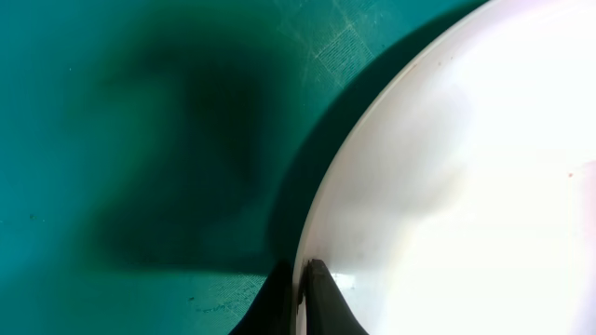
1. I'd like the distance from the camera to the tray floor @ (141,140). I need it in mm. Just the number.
84
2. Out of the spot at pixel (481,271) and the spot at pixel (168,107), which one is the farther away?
spot at pixel (481,271)
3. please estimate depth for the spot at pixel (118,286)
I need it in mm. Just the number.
94
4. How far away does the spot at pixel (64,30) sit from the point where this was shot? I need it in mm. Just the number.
75
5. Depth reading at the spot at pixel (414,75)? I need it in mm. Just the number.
85
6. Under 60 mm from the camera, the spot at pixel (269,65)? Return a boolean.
false
